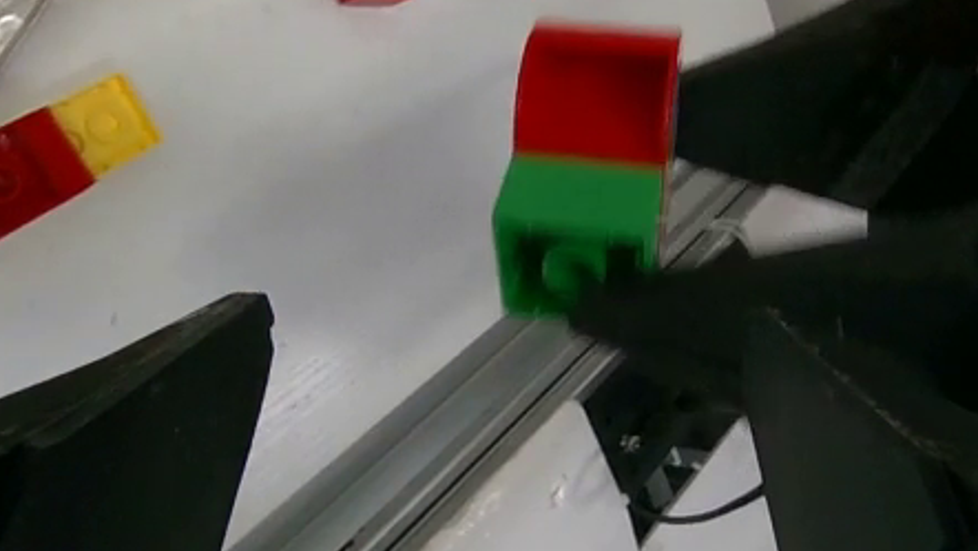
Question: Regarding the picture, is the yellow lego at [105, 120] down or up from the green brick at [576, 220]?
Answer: up

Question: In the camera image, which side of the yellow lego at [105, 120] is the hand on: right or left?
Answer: right

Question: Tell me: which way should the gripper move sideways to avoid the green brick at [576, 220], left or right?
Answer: left

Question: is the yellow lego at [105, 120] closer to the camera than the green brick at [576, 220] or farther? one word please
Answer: farther

